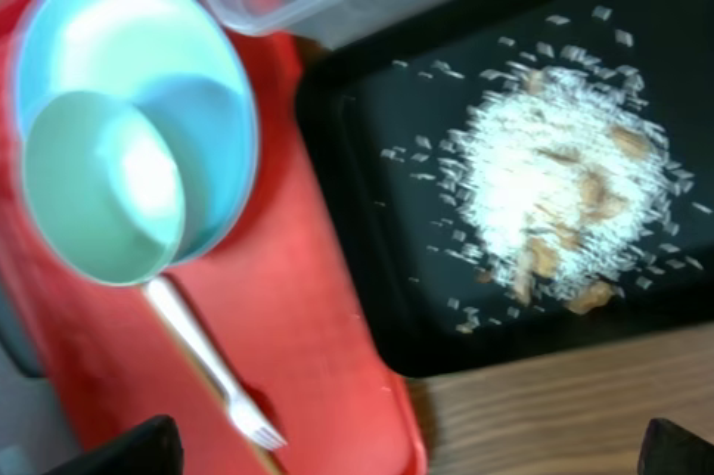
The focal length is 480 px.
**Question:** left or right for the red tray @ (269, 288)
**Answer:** In this image, the red tray @ (269, 288) sits on the gripper's left.

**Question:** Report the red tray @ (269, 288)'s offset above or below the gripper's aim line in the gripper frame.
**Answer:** The TCP, moving up or down in the end effector's frame to center on the red tray @ (269, 288), needs to go 8.3 centimetres down.

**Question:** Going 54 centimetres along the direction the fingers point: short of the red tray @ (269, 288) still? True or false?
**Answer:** false

